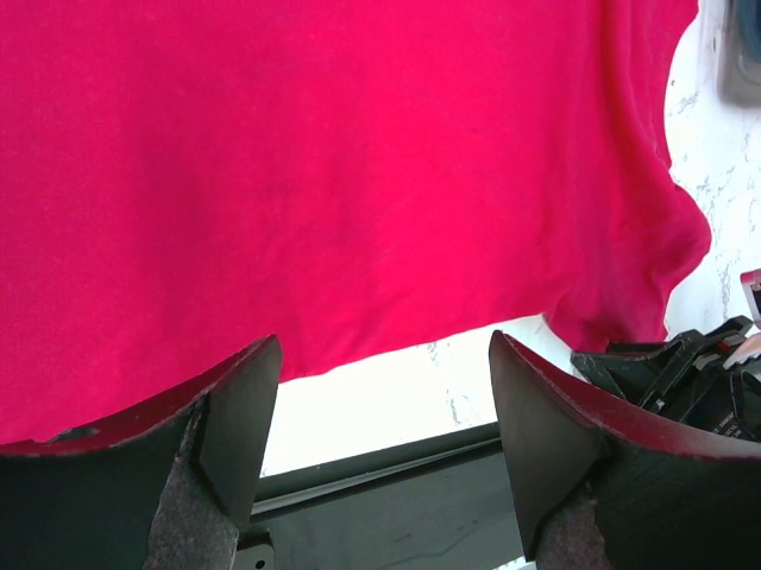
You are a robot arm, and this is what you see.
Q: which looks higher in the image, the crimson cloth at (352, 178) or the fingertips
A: the crimson cloth at (352, 178)
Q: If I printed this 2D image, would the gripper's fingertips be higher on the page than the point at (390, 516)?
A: yes
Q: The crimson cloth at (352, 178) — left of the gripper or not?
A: yes
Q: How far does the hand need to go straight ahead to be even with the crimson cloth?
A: 0.168 m
